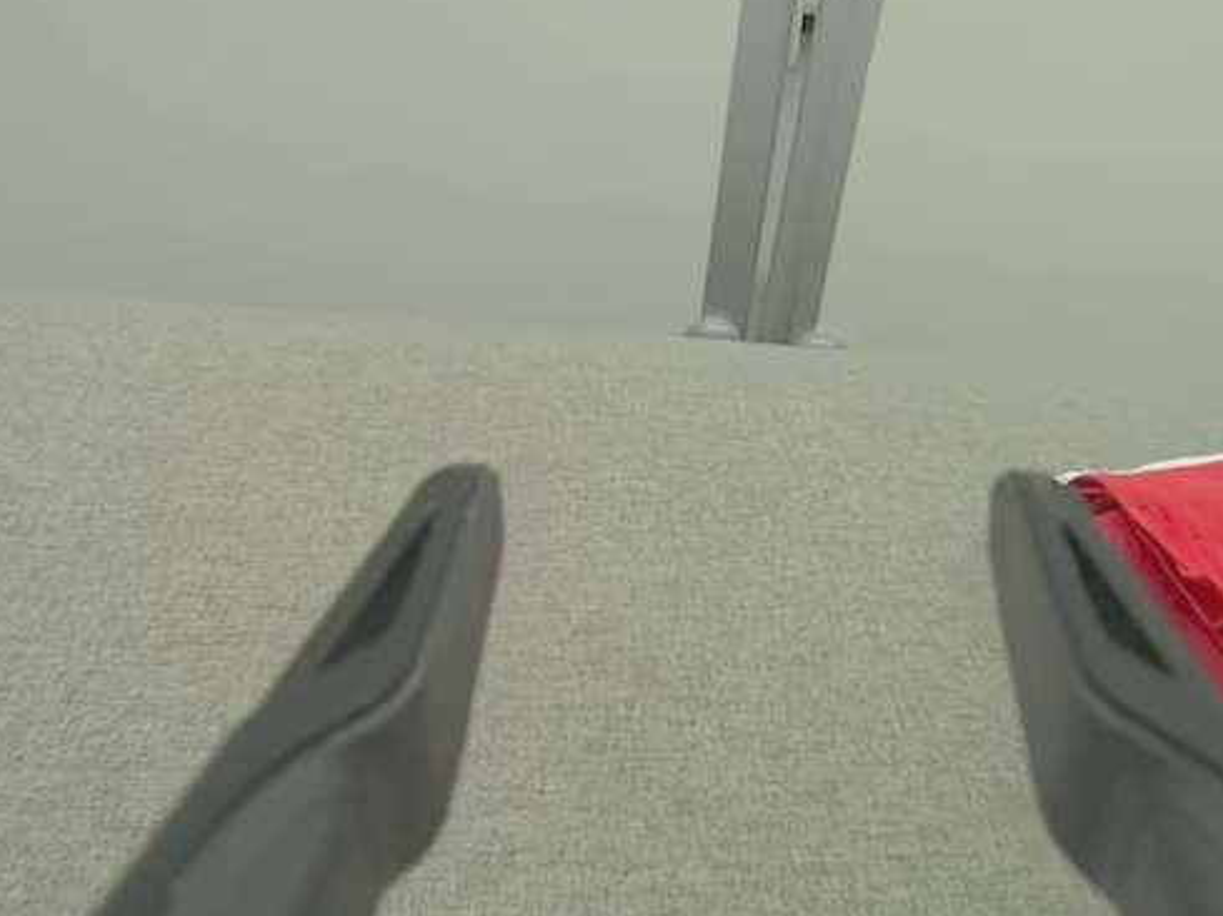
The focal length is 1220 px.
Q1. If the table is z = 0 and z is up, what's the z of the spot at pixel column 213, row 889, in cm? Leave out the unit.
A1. 15.0

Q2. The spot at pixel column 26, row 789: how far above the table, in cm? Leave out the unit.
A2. 0.0

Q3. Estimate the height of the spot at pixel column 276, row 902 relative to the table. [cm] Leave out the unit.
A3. 14.9

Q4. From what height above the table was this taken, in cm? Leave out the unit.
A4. 20.8

